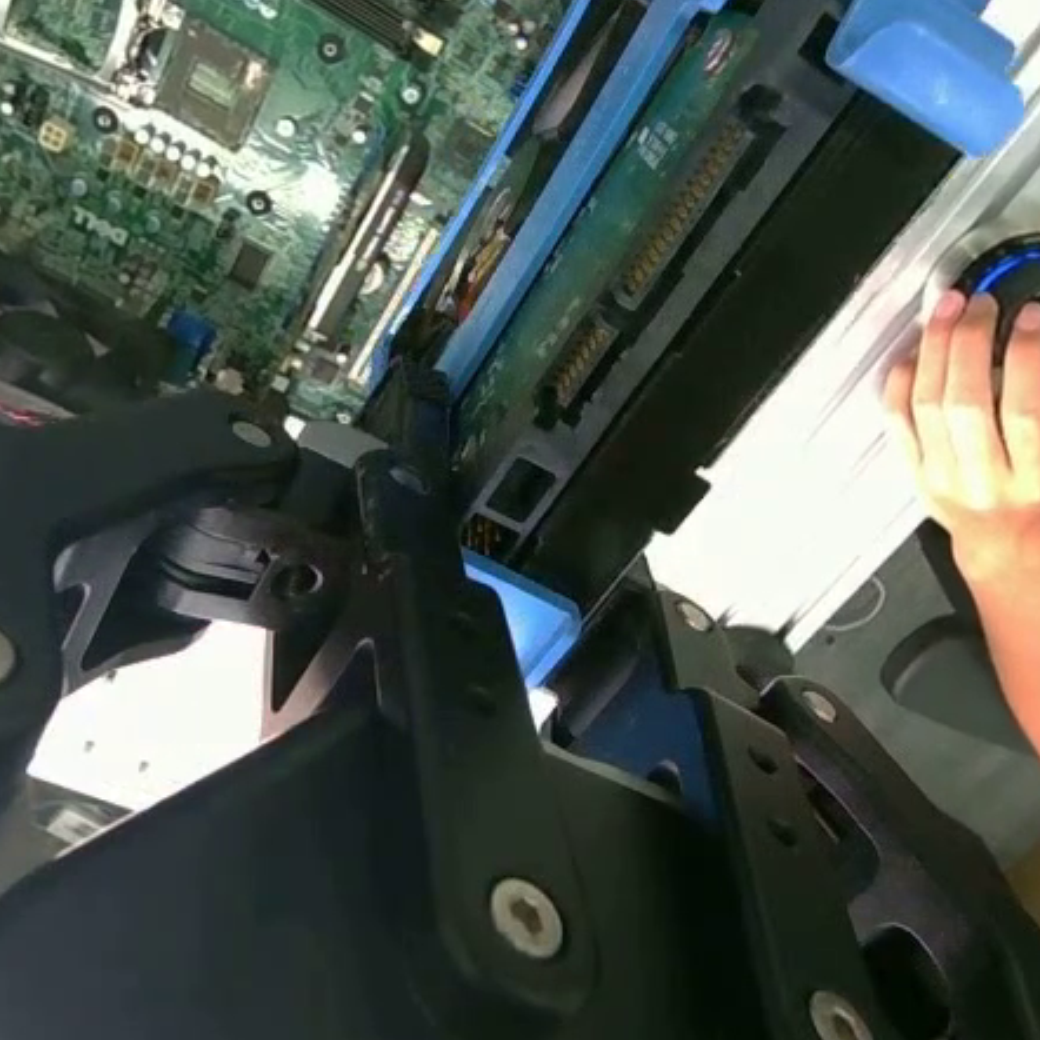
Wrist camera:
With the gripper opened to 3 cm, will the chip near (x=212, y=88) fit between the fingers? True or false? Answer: false
